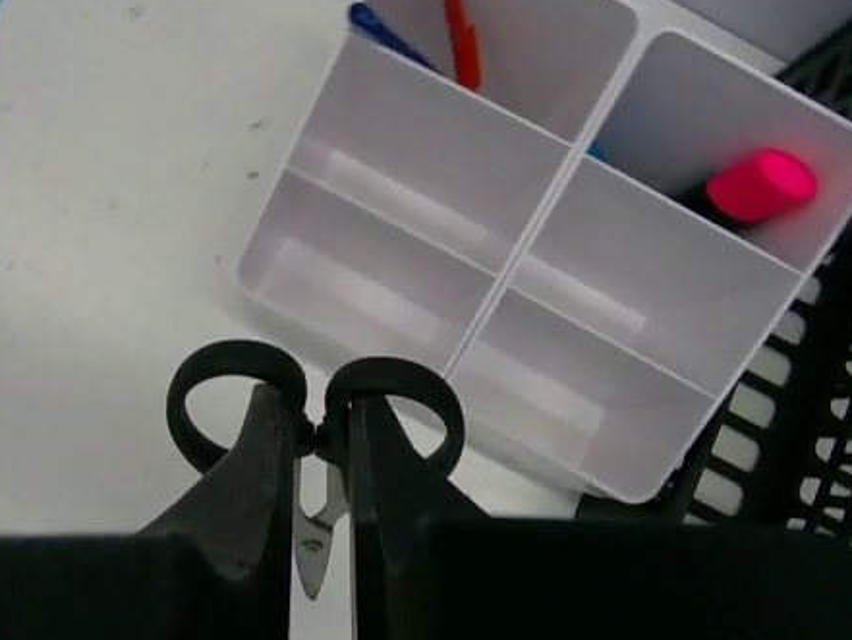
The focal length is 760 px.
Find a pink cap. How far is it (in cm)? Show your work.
Pixel: (769, 184)
Endpoints: (745, 157), (777, 215)
Apparent span = √((777 − 745)² + (215 − 157)²) = 66 px
True span ≈ 2.7 cm
Distance from the camera = focal length × true span ÷ apparent span = 760 × 2.7 ÷ 66 = 31.1 cm
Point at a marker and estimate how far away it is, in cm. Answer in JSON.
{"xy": [366, 20], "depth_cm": 27.1}
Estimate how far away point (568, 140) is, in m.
0.289
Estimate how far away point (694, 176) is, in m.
0.330
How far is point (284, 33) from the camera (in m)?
0.401
